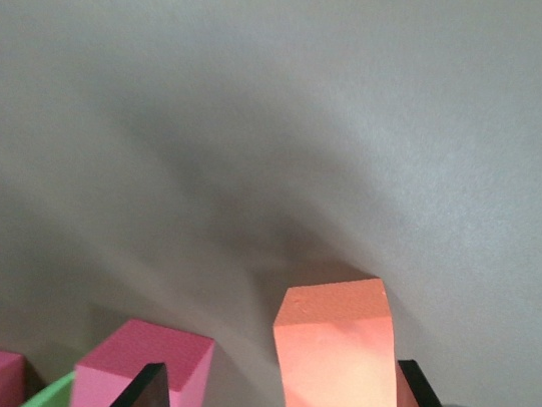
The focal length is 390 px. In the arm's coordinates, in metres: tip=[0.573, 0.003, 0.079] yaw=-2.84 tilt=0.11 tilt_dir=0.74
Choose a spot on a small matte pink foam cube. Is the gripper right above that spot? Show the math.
Small matte pink foam cube: pixel (104, 372)
Where the gripper would land: (292, 337)
Gap right in the picture ≈ -0.102 m
Gap up in the picture ≈ -0.024 m
Picture right, in the arm's axes = (cos(yaw), sin(yaw)) = (cos(-2.84), sin(-2.84)) = (-0.955, -0.297)
Picture up, in the arm's axes = (-sin(yaw), cos(yaw)) = (0.297, -0.955)
Move = gap right × picture right + gap up × picture up = -0.102 × (-0.955, -0.297) + (-0.024) × (0.297, -0.955) = (0.090, 0.053) m
Goal = tip + move = (0.573, 0.003) + (0.090, 0.053) = (0.663, 0.056) m
Length of the move = √(0.090² + 0.053²) = 0.104 m
Lined up (within 0.02 m)? 0.104 ≥ 0.02, so no
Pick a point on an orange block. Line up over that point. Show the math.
Orange block: pixel (334, 327)
Where the gripper would land: (292, 337)
Gap right in the picture ≈ 0.021 m
Gap up in the picture ≈ 0.006 m
Picture right, in the arm's axes = (cos(yaw), sin(yaw)) = (cos(-2.84), sin(-2.84)) = (-0.955, -0.297)
Picture up, in the arm's axes = (-sin(yaw), cos(yaw)) = (0.297, -0.955)
Move = gap right × picture right + gap up × picture up = 0.021 × (-0.955, -0.297) + 0.006 × (0.297, -0.955) = (-0.018, -0.012) m
Goal = tip + move = (0.573, 0.003) + (-0.018, -0.012) = (0.555, -0.009) m
Length of the move = √((-0.018)² + (-0.012)²) = 0.022 m
Lined up already (within 0.02 m)? 0.022 ≥ 0.02, so no
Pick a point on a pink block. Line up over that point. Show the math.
Pink block: pixel (4, 365)
Where the gripper would land: (292, 337)
Gap right in the picture ≈ -0.206 m
Gap up in the picture ≈ -0.049 m
Picture right, in the arm's axes = (cos(yaw), sin(yaw)) = (cos(-2.84), sin(-2.84)) = (-0.955, -0.297)
Picture up, in the arm's axes = (-sin(yaw), cos(yaw)) = (0.297, -0.955)
Move = gap right × picture right + gap up × picture up = -0.206 × (-0.955, -0.297) + (-0.049) × (0.297, -0.955) = (0.182, 0.108) m
Goal = tip + move = (0.573, 0.003) + (0.182, 0.108) = (0.755, 0.111) m
Length of the move = √(0.182² + 0.108²) = 0.212 m
Lined up already (within 0.02 m)? 0.212 ≥ 0.02, so no
